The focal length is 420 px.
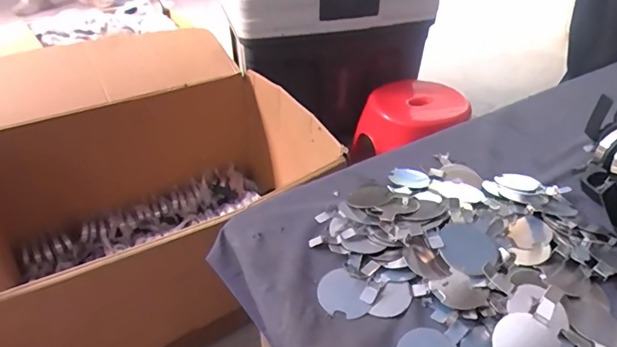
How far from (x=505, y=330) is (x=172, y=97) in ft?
2.855

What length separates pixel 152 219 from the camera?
43.56 inches

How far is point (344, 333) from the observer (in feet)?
1.260

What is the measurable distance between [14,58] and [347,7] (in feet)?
2.697

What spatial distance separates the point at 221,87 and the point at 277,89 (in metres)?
0.148

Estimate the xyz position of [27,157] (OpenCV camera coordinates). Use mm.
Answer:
(-609, -34, 914)

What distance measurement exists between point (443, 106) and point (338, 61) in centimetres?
32.9

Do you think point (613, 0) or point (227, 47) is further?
point (227, 47)

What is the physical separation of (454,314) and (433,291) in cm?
2.8

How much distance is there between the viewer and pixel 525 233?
18.35 inches

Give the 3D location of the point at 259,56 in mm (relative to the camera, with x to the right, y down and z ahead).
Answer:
(-129, -309, 1110)

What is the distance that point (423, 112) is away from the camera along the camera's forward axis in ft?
4.007

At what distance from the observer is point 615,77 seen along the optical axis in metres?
0.780

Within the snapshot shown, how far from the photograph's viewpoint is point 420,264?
439 mm

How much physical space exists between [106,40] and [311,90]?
559 millimetres

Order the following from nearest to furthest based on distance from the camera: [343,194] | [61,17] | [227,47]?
[343,194], [61,17], [227,47]

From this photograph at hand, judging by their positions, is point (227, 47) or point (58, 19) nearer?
point (58, 19)

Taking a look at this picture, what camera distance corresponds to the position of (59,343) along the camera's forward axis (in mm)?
625

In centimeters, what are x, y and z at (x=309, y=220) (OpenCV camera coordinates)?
(0.1, 5.5, 50.0)

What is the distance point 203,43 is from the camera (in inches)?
42.68

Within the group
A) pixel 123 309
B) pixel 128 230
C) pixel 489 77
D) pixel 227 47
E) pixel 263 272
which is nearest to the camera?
pixel 263 272

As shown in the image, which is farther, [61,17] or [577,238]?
[61,17]

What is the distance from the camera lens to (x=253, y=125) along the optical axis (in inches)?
46.78
